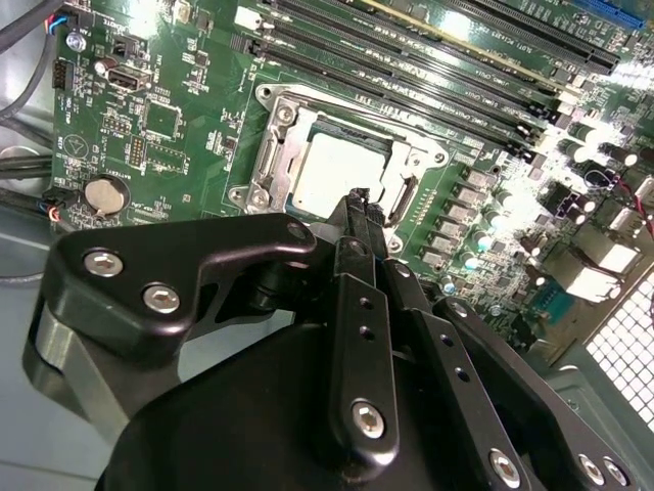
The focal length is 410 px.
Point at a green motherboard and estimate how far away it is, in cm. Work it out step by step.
Location: (494, 118)
Opposite edges: (54, 170), (646, 170)
Apparent size = 646 - 54 = 592 px
Actual size ~ 31.2 cm
Distance from the camera = focal length * actual size / apparent size = 410 * 31.2 / 592 = 21.6 cm
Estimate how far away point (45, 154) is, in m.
0.222
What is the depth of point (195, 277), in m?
0.079
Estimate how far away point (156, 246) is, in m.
0.082
